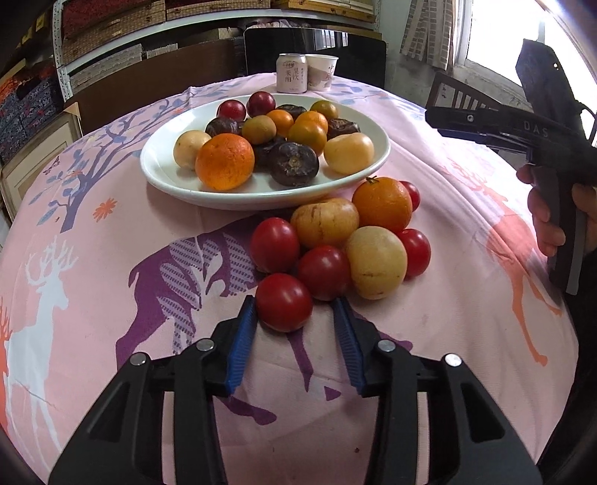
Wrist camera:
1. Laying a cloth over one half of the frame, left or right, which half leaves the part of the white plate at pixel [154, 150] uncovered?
right
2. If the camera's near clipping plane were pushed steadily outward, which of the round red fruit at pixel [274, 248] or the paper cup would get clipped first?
the round red fruit
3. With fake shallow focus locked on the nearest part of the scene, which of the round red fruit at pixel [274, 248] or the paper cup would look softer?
the paper cup
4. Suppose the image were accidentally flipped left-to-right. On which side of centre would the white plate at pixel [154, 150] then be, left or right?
right
